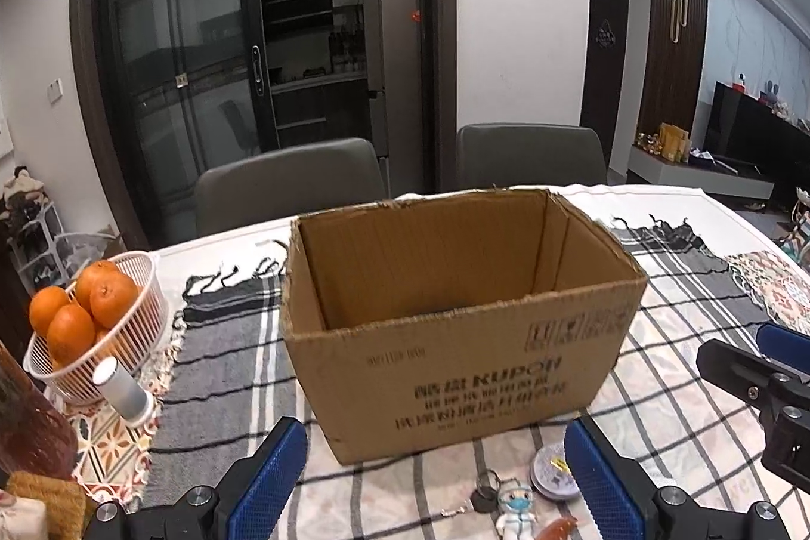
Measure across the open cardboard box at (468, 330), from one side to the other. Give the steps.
Physical size ≈ 20.5 cm
Edge pixels: (446, 193), (486, 436)
Size in the image = √((486 - 446)² + (436 - 193)²) = 246 px
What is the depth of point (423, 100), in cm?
139.2
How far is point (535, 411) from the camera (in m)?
0.287
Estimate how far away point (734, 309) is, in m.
0.414
